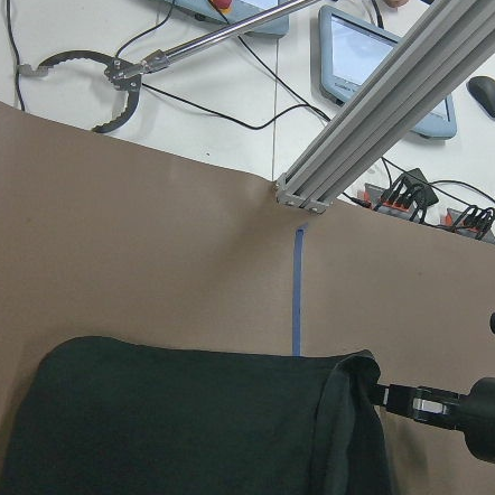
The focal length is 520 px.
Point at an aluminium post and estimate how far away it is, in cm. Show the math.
Position in the image: (416, 81)
Opposite edges: (401, 38), (450, 93)
Size in the image = √((450 - 401)² + (93 - 38)²) = 74 px
True size ≈ 6.7 cm
Distance from the camera = focal length · true size / size in the image = 520 · 6.7 / 74 = 47.1 cm
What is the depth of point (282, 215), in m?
0.63
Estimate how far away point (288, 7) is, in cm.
83.9
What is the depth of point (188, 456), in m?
0.46
